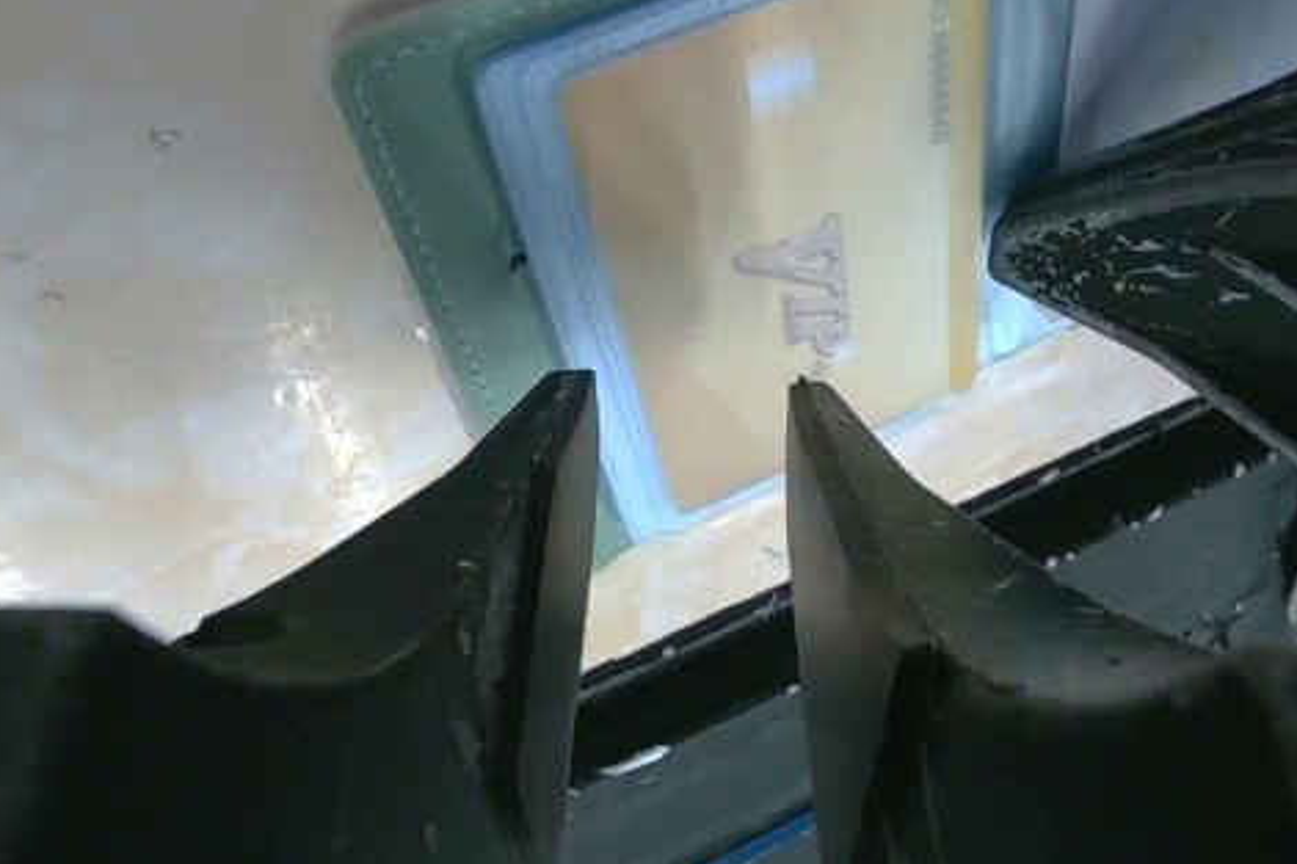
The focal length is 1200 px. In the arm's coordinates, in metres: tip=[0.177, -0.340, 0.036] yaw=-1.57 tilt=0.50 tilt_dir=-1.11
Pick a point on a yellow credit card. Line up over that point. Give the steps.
Yellow credit card: at (779, 139)
Going straight down, the gripper lands at: (635, 343)
Error right in the picture ~ 0.020 m
Error up in the picture ~ 0.027 m
Picture right, in the arm's axes = (cos(yaw), sin(yaw)) = (cos(-1.57), sin(-1.57)) = (0.001, -1.000)
Picture up, in the arm's axes = (-sin(yaw), cos(yaw)) = (1.000, 0.001)
Move = error right * picture right + error up * picture up = 0.020 * (0.001, -1.000) + 0.027 * (1.000, 0.001) = (0.027, -0.020) m
Goal = tip + move = (0.177, -0.340) + (0.027, -0.020) = (0.204, -0.360) m
Length of the move = sqrt(0.027**2 + (-0.020)**2) = 0.034 m
Lined up to begin with (within 0.02 m)? 0.034 >= 0.02, so no
